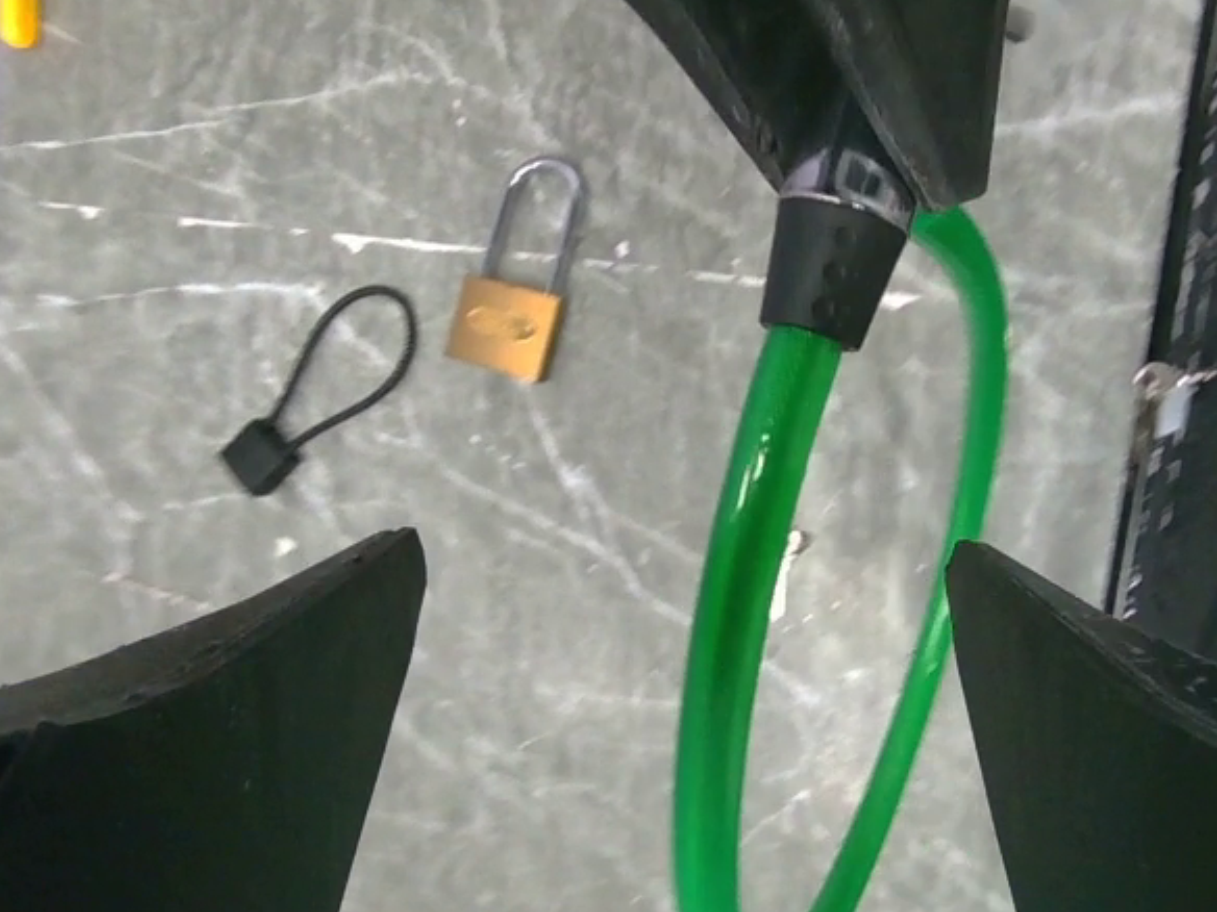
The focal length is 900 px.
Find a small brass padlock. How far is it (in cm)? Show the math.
Position in the image: (507, 313)
Edge pixels: (495, 368), (548, 156)
Apparent size = sqrt((548 - 495)^2 + (368 - 156)^2) = 219 px
Real size ≈ 11.7 cm
Depth = focal length * real size / apparent size = 900 * 11.7 / 219 = 48.1 cm
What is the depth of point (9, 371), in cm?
57.1
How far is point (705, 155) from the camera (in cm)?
45.4
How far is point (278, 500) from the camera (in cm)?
51.6
